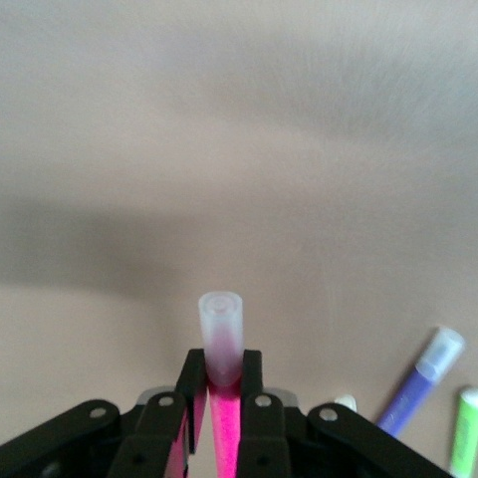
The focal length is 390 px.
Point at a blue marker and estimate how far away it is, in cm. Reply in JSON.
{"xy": [445, 348], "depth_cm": 24.5}
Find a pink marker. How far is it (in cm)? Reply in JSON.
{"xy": [219, 308], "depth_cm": 14.3}
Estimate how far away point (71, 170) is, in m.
0.178
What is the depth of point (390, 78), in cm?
17.1
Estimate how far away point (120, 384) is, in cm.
24.7
